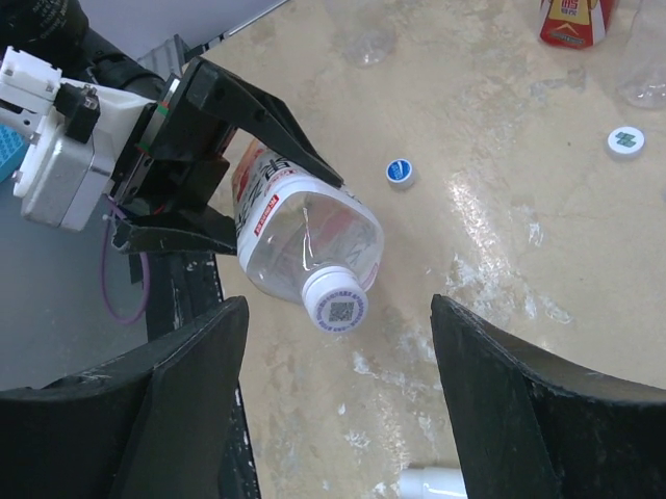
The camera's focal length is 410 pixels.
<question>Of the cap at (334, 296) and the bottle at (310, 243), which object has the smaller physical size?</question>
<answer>The cap</answer>
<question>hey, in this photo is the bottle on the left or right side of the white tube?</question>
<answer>Left</answer>
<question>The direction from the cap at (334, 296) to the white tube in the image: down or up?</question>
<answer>Down</answer>
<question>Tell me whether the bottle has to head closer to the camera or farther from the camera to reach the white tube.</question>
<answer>Farther</answer>
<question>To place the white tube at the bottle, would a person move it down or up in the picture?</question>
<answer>Up</answer>
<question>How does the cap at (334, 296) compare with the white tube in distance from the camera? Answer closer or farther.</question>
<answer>Closer</answer>
